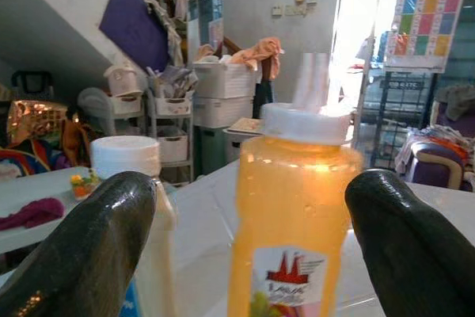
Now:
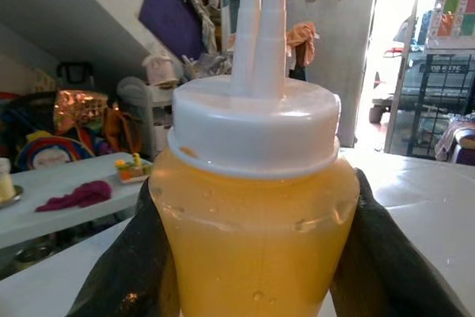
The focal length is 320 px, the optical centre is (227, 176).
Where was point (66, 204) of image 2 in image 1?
[10, 224]
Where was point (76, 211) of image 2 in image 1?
[21, 232]
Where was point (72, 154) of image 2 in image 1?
[24, 168]
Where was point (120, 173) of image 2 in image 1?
[75, 190]
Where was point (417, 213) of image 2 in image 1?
hidden
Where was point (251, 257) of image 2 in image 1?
out of view
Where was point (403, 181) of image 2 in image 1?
hidden
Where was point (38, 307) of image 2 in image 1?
out of view
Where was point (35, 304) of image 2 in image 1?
out of view
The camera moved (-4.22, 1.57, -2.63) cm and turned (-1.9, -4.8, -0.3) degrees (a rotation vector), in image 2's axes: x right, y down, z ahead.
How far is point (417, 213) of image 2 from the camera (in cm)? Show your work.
In image 1: hidden, so can't triangulate
Estimated depth ≈ 40.1 cm
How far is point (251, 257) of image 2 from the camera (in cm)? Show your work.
In image 1: out of view, so can't triangulate
Estimated depth ≈ 6.2 cm
